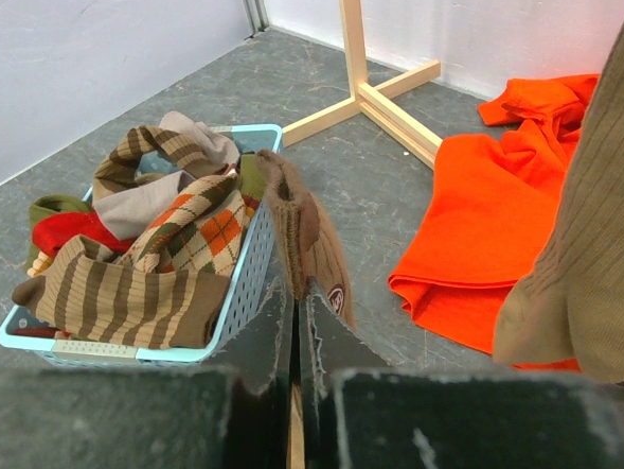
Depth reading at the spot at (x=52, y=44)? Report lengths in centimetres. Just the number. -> 73.2
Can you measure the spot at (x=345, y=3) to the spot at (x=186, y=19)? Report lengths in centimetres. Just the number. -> 44.5
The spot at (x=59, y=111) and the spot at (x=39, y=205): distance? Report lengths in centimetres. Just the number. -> 39.4
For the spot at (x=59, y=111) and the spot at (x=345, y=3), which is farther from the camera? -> spot at (x=59, y=111)
